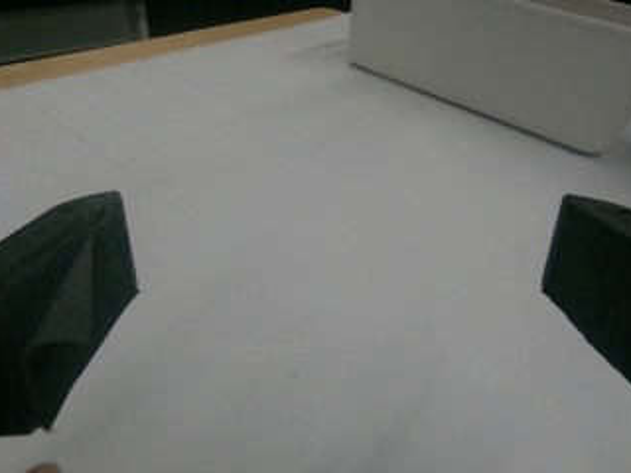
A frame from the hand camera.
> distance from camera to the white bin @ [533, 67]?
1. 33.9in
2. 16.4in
2. 16.4in
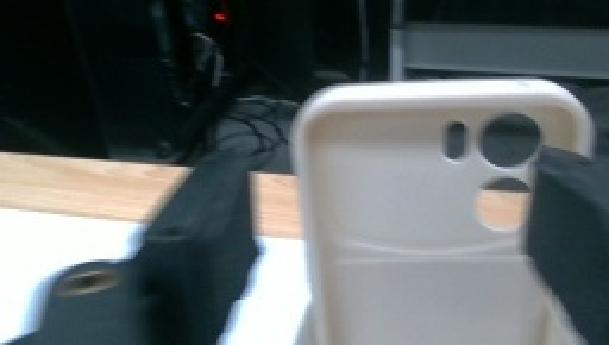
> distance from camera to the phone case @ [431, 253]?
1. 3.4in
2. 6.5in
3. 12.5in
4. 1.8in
2. 6.5in
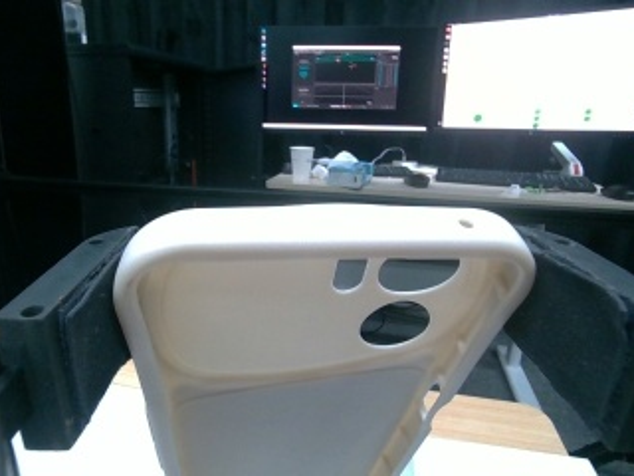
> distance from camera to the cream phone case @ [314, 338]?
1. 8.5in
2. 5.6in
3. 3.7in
3. 3.7in
